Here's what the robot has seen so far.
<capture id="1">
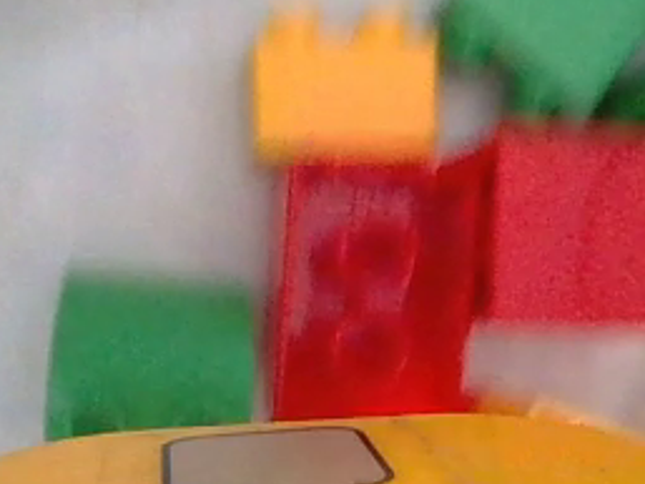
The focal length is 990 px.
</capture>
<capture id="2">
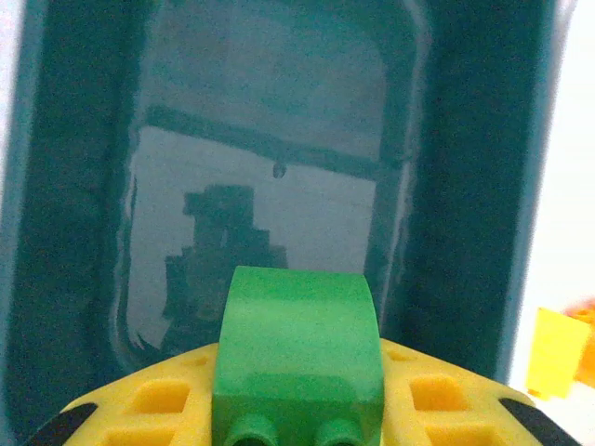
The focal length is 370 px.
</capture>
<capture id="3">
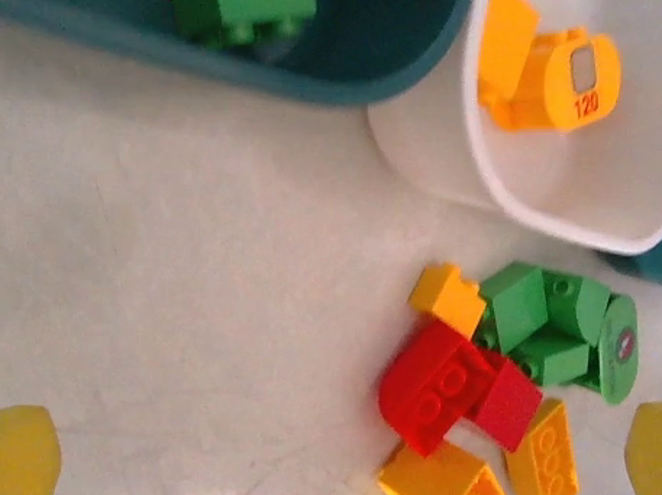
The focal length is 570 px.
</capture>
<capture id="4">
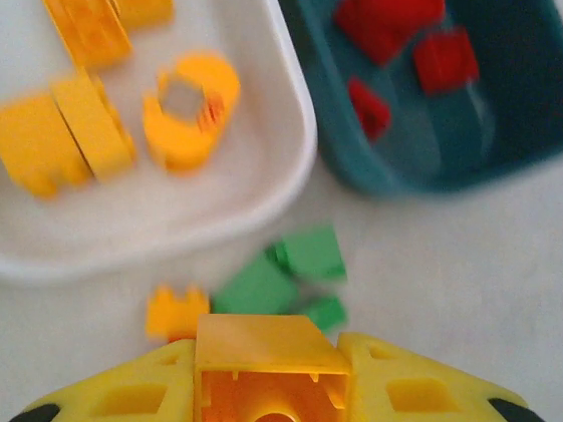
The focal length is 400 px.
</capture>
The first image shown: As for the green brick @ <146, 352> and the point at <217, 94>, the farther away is the point at <217, 94>.
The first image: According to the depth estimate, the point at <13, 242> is 0.17 m from the camera.
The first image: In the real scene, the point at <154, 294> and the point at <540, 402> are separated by 0.08 m, point to point.
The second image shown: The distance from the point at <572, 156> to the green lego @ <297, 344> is 0.22 m.
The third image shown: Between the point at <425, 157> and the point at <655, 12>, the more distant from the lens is the point at <655, 12>.
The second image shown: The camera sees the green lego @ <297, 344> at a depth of 0.07 m.
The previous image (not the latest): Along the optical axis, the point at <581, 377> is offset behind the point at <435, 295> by 0.07 m.
